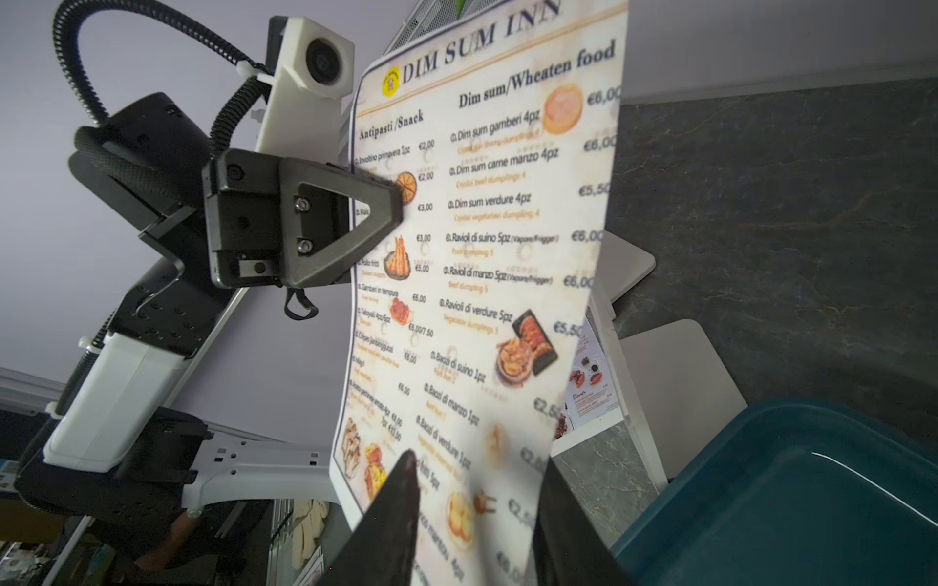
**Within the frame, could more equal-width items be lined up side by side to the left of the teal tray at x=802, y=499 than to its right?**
Yes.

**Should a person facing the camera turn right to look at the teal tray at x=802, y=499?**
No.

